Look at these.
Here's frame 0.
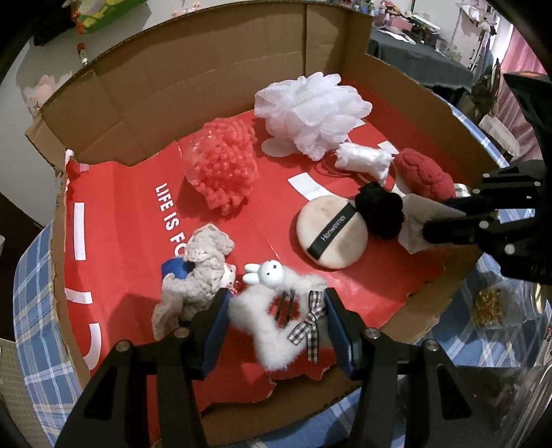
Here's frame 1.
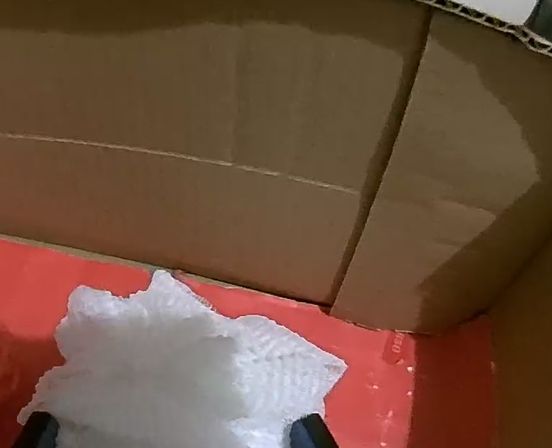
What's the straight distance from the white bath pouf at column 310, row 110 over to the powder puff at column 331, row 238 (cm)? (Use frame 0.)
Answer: Approx. 9.9 cm.
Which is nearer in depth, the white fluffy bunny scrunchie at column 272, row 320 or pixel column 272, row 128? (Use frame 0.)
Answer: The white fluffy bunny scrunchie at column 272, row 320.
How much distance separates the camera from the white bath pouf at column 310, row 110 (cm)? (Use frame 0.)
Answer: Approx. 14.0 cm.
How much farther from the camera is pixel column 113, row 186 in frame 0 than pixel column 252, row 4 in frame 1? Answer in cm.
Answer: 5.0 cm.
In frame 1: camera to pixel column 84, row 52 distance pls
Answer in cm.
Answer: Approx. 12.3 cm.
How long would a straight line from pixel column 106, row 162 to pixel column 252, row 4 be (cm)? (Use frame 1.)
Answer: Approx. 8.1 cm.
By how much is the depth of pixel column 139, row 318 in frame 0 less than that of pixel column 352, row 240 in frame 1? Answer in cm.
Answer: 4.5 cm.
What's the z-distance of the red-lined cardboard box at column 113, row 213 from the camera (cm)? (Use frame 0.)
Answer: Approx. 14.7 cm.
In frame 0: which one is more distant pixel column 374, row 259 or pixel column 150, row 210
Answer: Pixel column 150, row 210.
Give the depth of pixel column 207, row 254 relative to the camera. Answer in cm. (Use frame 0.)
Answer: Approx. 11.0 cm.
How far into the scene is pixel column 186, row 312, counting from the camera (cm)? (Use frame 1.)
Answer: Approx. 12.9 cm.
